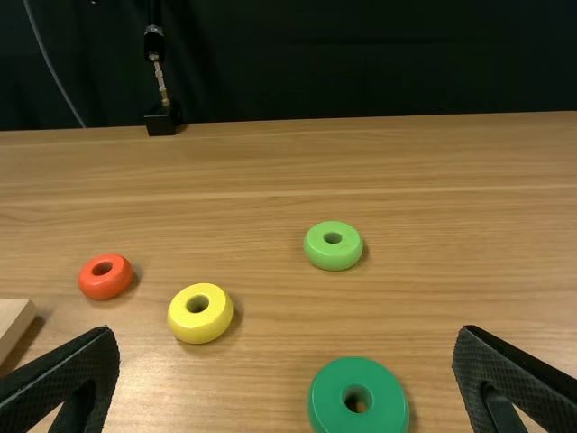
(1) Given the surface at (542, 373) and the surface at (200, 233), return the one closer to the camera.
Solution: the surface at (542, 373)
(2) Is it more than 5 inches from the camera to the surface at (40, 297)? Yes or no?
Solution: yes
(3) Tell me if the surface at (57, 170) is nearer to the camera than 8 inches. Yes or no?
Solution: no
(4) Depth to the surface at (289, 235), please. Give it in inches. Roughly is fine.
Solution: roughly 14 inches
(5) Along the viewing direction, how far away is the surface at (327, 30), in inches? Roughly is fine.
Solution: roughly 23 inches
